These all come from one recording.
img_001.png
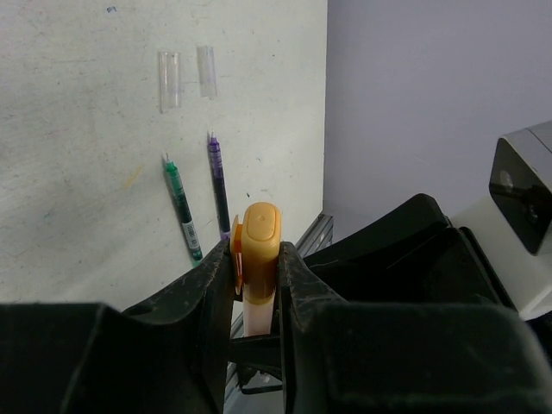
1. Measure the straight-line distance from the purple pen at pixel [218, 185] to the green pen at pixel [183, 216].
5.6cm
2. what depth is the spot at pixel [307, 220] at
62.5cm
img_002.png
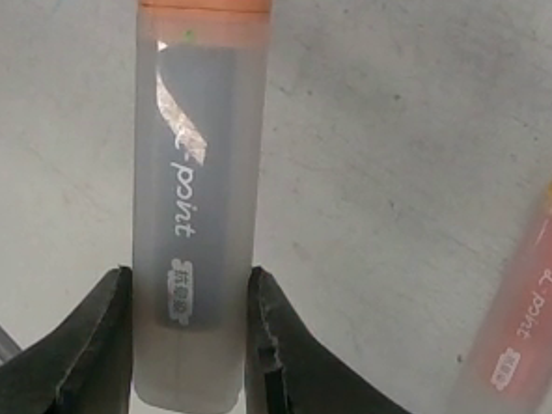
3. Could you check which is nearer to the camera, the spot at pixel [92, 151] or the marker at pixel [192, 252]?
the marker at pixel [192, 252]
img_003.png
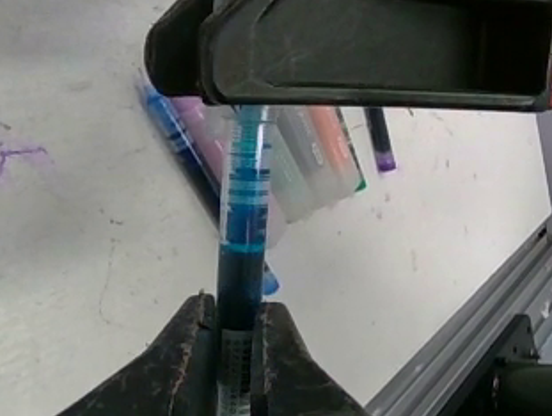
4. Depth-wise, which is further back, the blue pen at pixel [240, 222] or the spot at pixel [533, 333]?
the spot at pixel [533, 333]
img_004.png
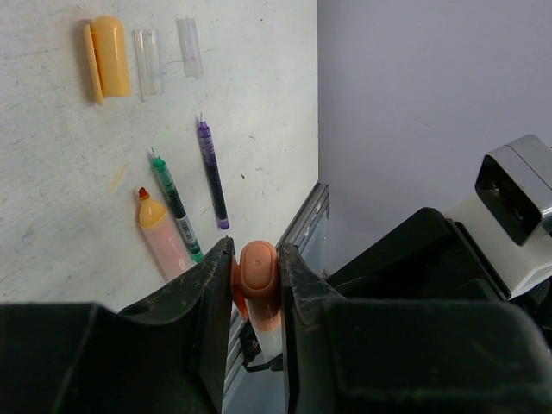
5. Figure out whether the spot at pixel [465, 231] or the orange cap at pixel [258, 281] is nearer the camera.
the orange cap at pixel [258, 281]
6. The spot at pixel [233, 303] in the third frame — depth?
14.6cm
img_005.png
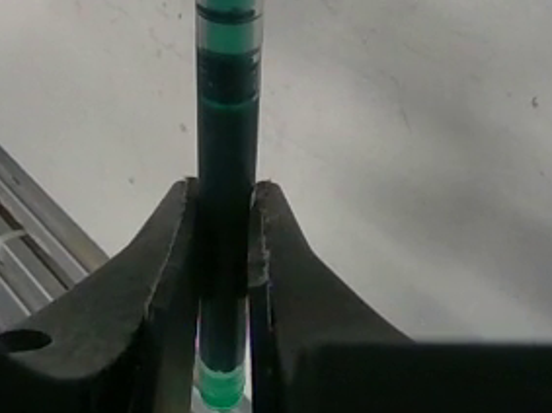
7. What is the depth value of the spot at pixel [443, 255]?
20.4cm
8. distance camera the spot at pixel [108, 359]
6.9cm
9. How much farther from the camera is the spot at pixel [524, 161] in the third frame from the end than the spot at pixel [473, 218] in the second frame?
43.5cm
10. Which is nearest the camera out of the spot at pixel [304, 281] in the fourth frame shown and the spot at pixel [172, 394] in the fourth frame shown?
the spot at pixel [172, 394] in the fourth frame shown
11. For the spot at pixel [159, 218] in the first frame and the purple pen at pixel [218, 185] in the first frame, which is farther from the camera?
the purple pen at pixel [218, 185] in the first frame
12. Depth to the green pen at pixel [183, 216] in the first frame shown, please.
29.4cm
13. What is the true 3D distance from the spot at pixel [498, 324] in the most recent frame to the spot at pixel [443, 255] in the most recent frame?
2.2cm
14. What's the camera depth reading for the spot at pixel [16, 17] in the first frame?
16.4cm
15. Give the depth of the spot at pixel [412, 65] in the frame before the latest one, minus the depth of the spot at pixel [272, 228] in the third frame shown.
19.2cm
